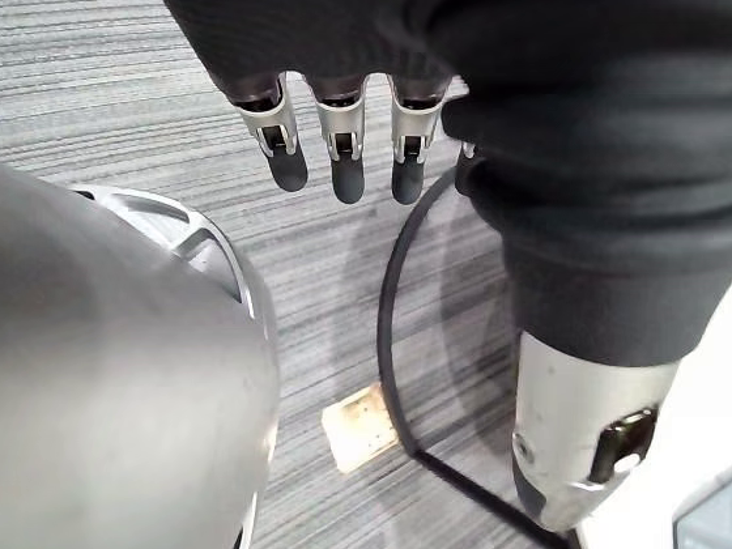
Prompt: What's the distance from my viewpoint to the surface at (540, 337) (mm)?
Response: 69mm

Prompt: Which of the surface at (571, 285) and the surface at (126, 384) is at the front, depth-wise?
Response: the surface at (571, 285)

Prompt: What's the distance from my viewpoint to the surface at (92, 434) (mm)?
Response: 103mm

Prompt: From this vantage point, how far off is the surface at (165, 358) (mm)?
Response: 133mm

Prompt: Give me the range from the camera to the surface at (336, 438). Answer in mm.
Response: 604mm

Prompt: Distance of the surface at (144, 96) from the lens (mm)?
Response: 536mm

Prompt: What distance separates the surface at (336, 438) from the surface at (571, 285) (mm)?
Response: 604mm

